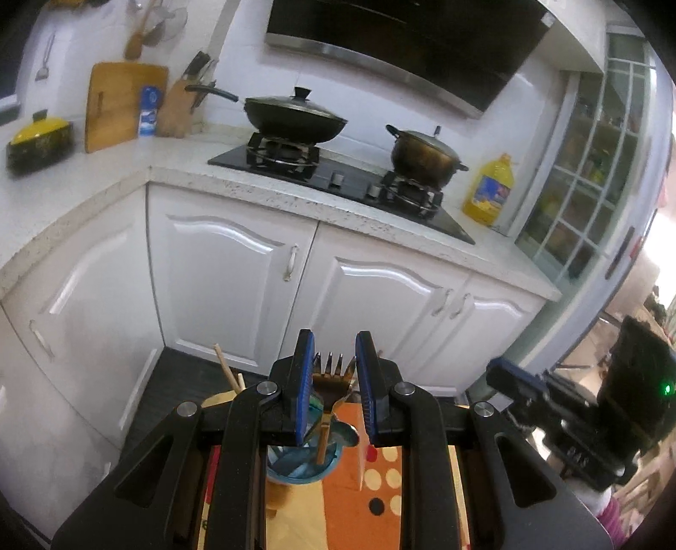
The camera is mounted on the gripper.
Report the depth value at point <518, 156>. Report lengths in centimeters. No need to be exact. 98cm.
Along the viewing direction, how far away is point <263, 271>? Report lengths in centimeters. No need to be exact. 66cm.
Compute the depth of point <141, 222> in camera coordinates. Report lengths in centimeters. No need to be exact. 53cm.
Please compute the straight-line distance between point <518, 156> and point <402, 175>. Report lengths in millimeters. 757mm.
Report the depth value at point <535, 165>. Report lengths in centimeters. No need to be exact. 96cm.
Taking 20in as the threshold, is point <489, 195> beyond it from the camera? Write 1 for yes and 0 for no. 1
